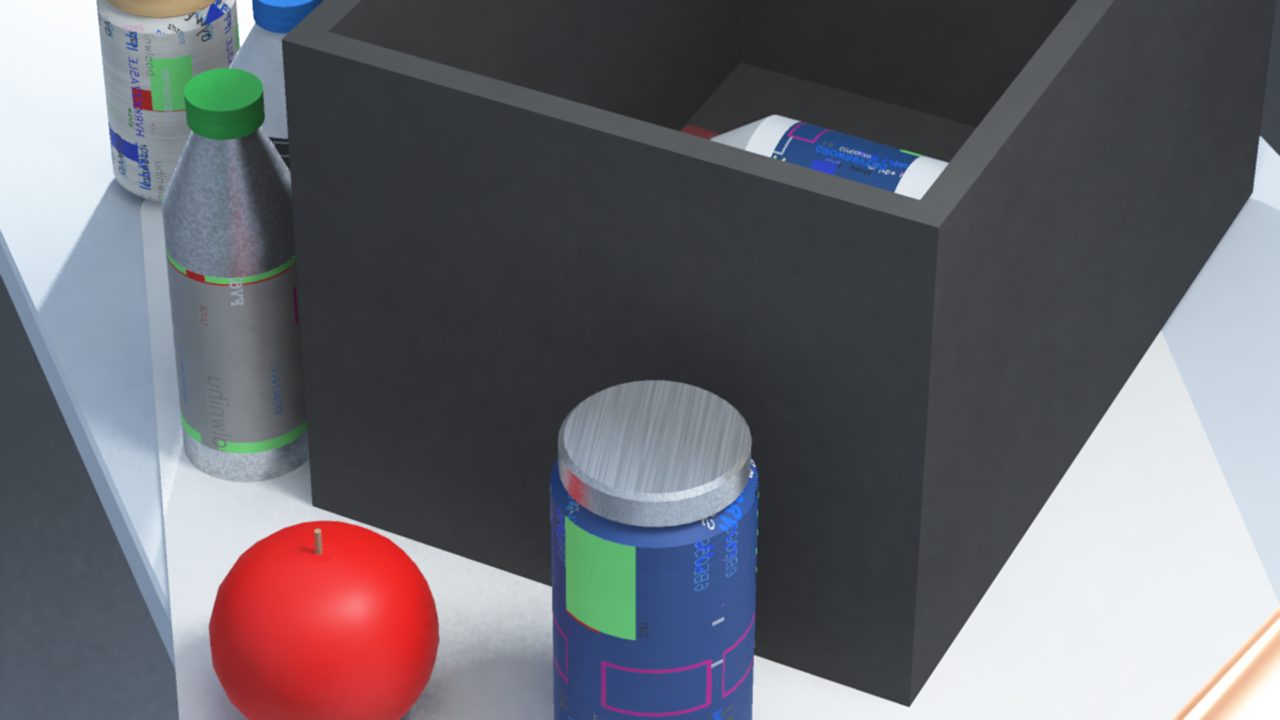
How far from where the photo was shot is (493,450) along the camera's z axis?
4.723 ft

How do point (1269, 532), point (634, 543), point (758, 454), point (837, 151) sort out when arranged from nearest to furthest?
point (634, 543), point (758, 454), point (1269, 532), point (837, 151)

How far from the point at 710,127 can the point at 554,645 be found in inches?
16.57

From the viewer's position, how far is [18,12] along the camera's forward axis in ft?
5.919

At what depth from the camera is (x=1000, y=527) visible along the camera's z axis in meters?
1.456

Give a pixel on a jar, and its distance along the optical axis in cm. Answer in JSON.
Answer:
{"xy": [653, 557], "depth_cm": 129.4}

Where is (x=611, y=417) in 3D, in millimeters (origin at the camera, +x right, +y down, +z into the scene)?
(-10, 20, 1316)

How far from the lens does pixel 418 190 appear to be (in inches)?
54.41

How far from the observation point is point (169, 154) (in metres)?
1.649

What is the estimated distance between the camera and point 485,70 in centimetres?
150.9

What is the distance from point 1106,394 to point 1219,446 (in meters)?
0.050

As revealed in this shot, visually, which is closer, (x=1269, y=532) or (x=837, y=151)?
(x=1269, y=532)

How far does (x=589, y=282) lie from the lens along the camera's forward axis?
1368mm

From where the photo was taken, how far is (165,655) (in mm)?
2460

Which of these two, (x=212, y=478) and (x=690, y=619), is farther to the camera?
(x=212, y=478)

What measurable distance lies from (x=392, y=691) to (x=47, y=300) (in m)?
0.340

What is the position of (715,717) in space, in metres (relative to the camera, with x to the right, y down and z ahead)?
(0.027, 0.128, 1.349)

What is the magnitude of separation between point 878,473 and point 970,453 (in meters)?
0.052
